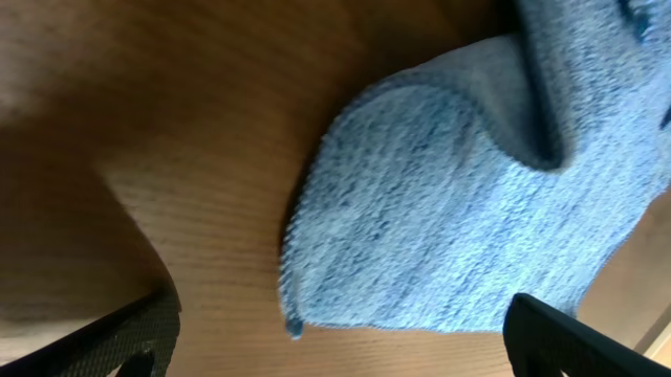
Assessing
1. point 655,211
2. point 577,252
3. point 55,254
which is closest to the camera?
point 55,254

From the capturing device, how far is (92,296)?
0.084 metres

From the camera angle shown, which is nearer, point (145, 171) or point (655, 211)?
point (145, 171)

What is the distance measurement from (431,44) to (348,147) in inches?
1.55

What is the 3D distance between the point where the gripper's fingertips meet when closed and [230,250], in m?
0.034

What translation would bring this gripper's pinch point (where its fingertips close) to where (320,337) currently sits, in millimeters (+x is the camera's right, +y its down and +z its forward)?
(-7, 27, 44)

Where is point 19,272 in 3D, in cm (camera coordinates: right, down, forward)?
(-7.0, 1.8, 7.3)

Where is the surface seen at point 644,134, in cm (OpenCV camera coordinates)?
(18.7, -3.4, 20.6)

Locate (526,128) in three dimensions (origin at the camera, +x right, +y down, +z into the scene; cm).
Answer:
(5.3, -1.7, 9.5)

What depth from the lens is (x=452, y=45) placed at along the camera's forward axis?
0.105 m

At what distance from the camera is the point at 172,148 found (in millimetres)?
78

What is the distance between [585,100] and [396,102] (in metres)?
0.055

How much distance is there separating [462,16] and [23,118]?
0.363 ft

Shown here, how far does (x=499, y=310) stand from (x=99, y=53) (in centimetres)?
23.0

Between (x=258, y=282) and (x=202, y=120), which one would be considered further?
(x=258, y=282)

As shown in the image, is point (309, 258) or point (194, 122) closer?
point (194, 122)

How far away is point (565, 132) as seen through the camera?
93 mm

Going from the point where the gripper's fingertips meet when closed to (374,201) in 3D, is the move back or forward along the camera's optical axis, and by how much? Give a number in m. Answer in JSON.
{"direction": "forward", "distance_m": 0.019}

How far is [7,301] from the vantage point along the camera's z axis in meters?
0.075

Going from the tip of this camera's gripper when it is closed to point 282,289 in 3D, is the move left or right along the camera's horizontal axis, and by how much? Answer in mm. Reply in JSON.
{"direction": "left", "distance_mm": 18}

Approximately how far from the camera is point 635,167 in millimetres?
222

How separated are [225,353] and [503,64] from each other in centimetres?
12.7

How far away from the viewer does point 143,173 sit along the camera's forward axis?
77 millimetres

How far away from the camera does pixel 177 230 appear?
0.087 m

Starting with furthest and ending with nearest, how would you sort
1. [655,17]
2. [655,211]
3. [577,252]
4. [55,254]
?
1. [655,211]
2. [577,252]
3. [655,17]
4. [55,254]

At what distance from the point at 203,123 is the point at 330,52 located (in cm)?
3.6

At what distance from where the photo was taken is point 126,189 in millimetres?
77
